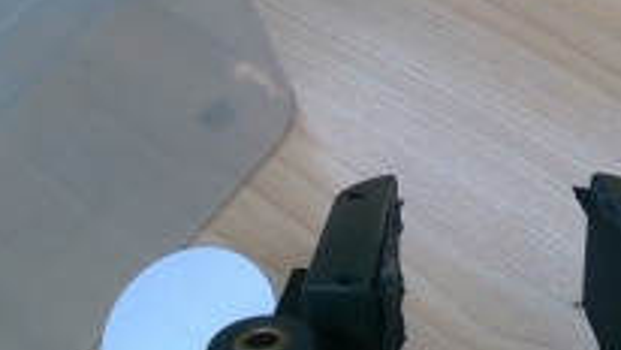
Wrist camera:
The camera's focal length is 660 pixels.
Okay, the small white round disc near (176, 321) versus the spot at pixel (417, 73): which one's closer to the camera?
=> small white round disc near (176, 321)
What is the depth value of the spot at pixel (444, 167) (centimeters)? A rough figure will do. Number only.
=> 21
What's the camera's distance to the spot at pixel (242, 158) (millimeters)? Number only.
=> 224
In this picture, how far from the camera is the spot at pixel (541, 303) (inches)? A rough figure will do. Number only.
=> 7
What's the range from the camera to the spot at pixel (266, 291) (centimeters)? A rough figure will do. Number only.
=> 15
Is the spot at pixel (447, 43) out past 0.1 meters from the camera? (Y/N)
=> Y
